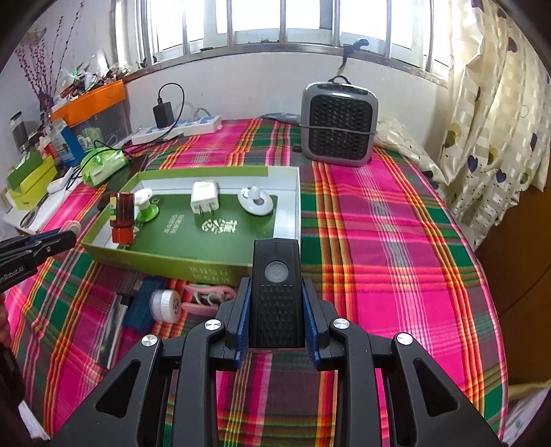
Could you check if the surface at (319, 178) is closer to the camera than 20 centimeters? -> No.
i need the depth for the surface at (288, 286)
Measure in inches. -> The surface at (288, 286) sits about 4.2 inches away.
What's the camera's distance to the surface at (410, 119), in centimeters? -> Its depth is about 45.3 centimeters.
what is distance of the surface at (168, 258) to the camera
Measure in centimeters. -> Depth: 15.5 centimeters.
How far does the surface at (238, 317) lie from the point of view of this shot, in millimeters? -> Estimated at 83 millimeters.
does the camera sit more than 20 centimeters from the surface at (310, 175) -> Yes.
